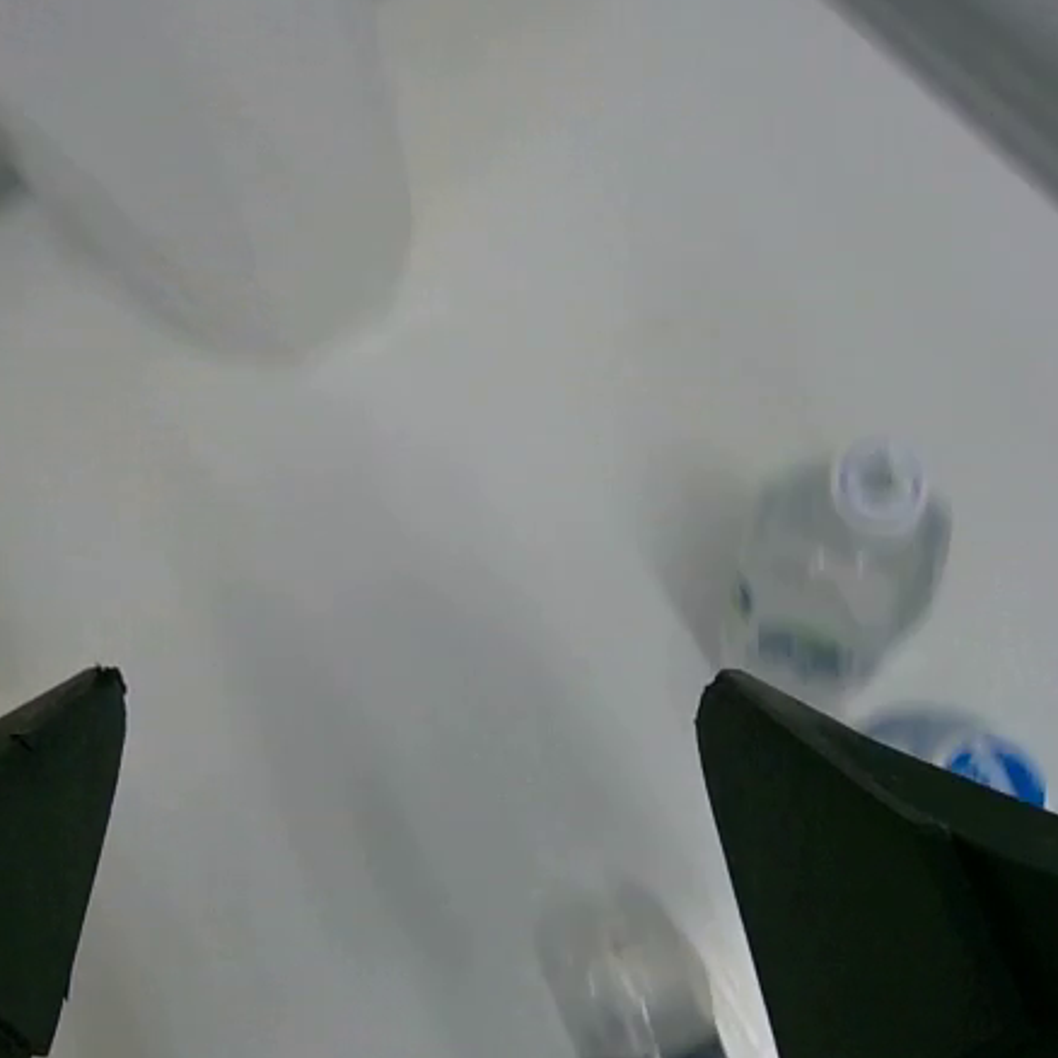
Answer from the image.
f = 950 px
Query: will need to grip the white cap at (x=880, y=479), how wide is it
Result: Roughly 2.7 centimeters
Query: Report the depth value at the white cap at (x=880, y=479).
Result: Roughly 28.5 centimeters
